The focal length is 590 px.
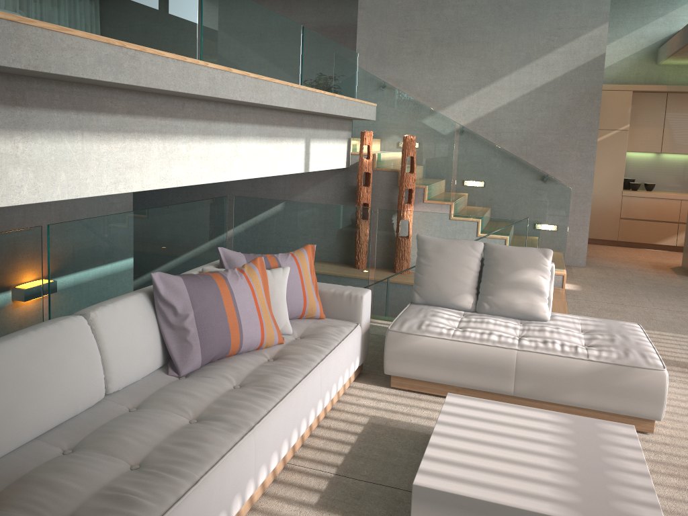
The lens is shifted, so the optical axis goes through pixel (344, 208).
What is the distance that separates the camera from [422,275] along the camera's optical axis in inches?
167

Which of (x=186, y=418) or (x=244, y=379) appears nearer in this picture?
(x=186, y=418)

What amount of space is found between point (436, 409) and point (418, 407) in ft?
0.34

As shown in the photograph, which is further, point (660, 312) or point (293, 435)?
point (660, 312)

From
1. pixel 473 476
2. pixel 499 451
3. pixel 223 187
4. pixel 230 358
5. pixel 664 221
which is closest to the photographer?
pixel 473 476

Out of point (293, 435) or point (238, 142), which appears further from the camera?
point (238, 142)

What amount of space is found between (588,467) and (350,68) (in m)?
5.06

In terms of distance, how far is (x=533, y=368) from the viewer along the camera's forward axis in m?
3.42

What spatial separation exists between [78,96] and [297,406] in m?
1.86

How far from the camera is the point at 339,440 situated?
3.09 m

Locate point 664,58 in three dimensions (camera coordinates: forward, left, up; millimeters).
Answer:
(9026, -4877, 2271)

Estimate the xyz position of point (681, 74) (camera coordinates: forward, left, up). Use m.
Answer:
(9.58, -5.45, 2.16)

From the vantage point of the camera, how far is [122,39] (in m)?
3.10

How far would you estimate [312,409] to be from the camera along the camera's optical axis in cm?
299

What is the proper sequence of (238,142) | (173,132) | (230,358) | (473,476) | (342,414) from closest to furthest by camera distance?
(473,476) → (230,358) → (342,414) → (173,132) → (238,142)

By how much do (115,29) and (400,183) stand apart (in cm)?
430

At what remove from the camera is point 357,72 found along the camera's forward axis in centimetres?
718

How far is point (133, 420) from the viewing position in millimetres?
2375

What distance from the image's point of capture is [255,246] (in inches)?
215

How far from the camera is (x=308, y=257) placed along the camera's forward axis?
12.6 feet

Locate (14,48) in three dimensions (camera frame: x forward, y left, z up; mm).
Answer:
(2238, 1242, 601)

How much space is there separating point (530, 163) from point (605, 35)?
71.9 inches

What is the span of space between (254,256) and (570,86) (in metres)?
5.64
